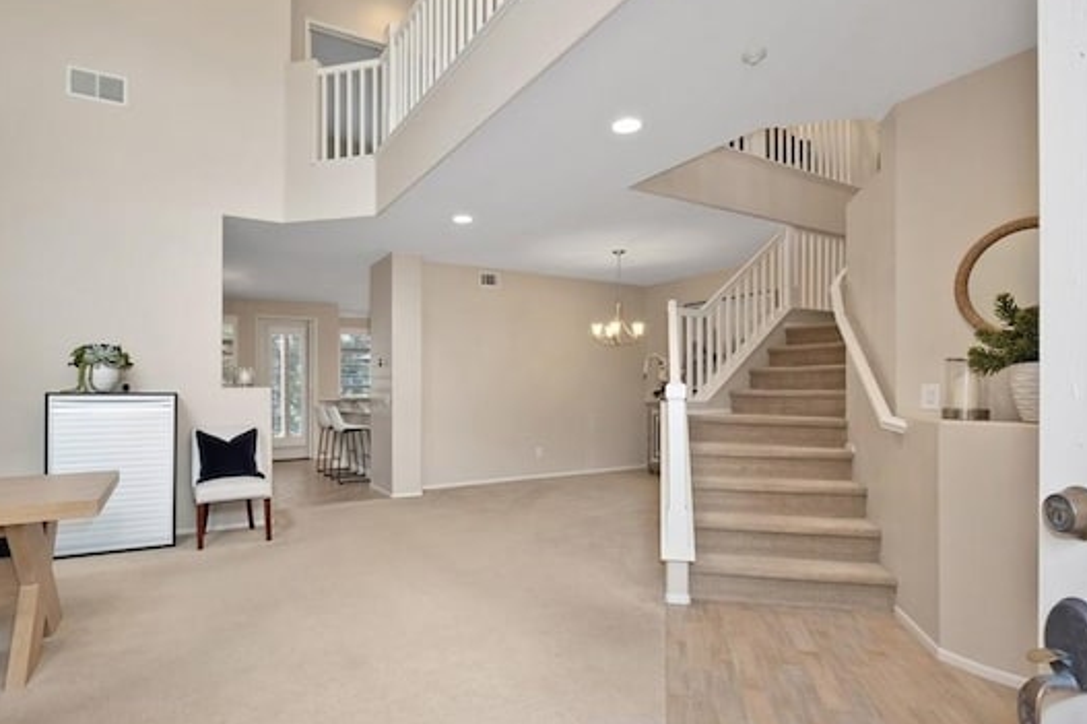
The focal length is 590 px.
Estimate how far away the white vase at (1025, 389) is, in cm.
223.0
